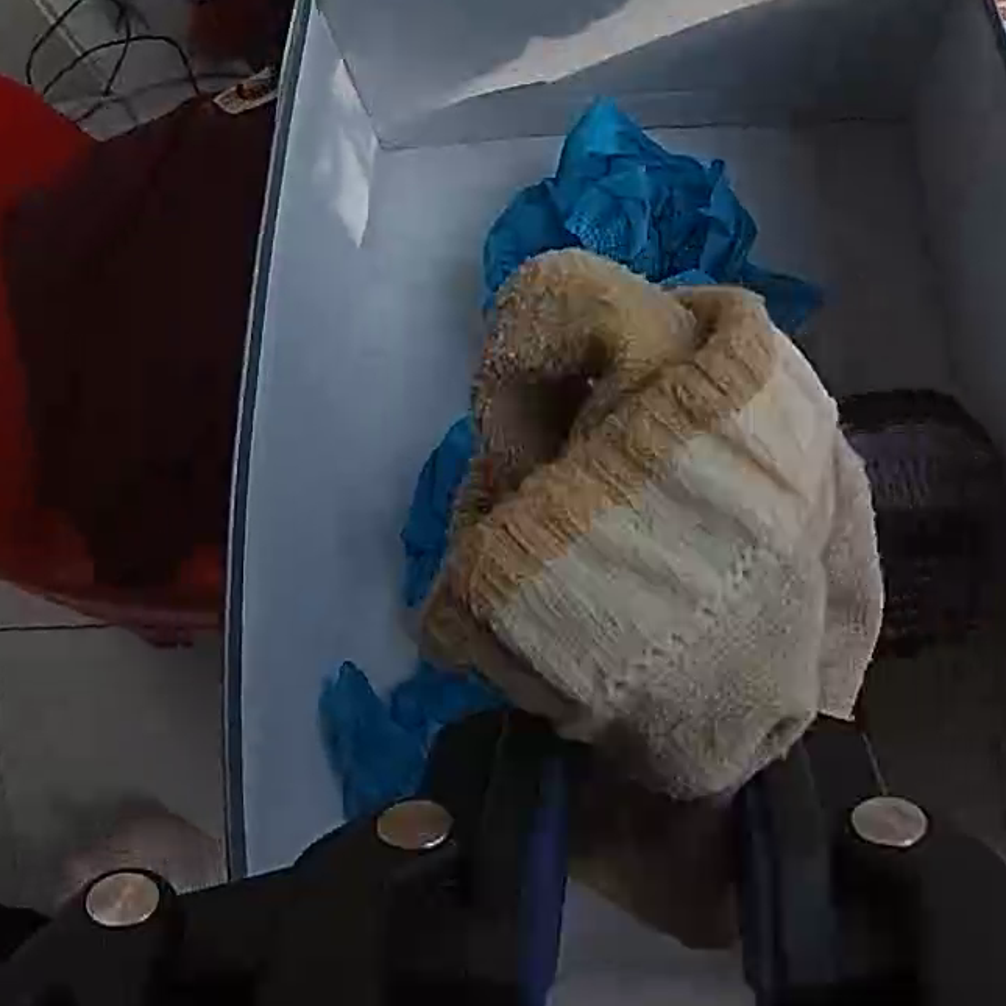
[request] Is the beige knitted sock narrower than a width of 12 cm?
[reply] Yes.
[request] Keeping the camera still, which direction would the beige knitted sock have to move to be centred left-to-right in the image? Answer left or right.
[reply] left
